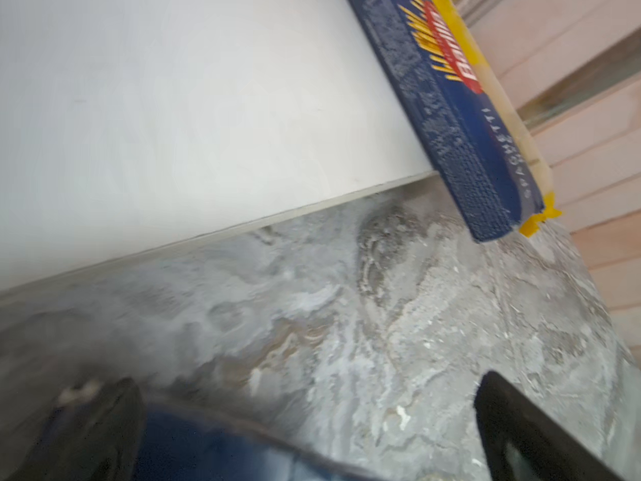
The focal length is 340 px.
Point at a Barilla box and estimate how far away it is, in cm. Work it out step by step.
Pixel: (478, 161)
Endpoints: (393, 87), (461, 50)
Size in pixels = sqrt((461 - 393)^2 + (87 - 50)^2) = 77 px
Actual size ≈ 5.6 cm
Depth = focal length * actual size / size in pixels = 340 * 5.6 / 77 = 24.7 cm
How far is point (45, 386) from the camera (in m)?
0.14
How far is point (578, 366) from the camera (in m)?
0.41
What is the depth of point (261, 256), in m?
0.22
